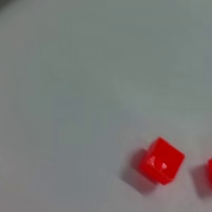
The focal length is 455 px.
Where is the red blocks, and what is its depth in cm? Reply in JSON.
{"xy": [162, 161], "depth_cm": 21.3}
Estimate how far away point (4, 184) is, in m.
0.20
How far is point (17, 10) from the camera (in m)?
0.23
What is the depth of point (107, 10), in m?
0.26
